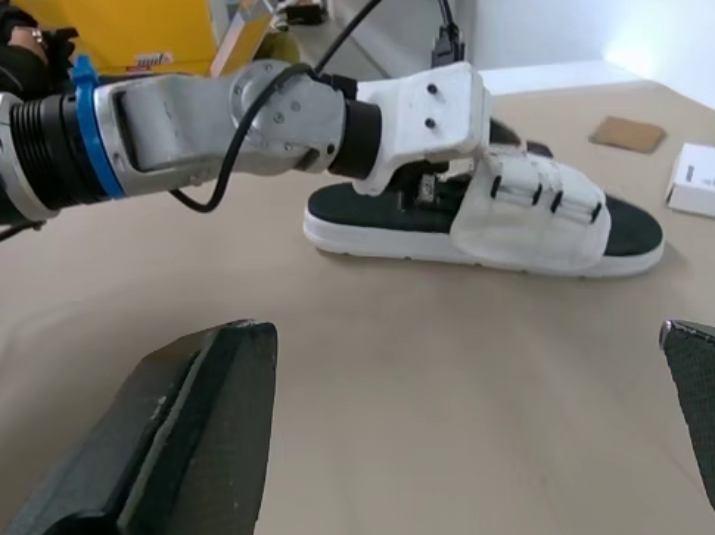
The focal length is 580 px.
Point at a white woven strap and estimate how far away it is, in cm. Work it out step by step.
Location: (532, 212)
Opposite edges: (466, 194), (607, 236)
Apparent span = √((607 - 466)² + (236 - 194)²) = 147 px
True span ≈ 9.9 cm
Distance from the camera = focal length · true span / apparent span = 580 · 9.9 / 147 = 39.1 cm
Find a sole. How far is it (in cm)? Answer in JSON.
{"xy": [342, 239], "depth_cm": 39.7}
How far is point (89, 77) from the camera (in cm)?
28.8
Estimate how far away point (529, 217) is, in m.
0.369
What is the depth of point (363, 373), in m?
0.313
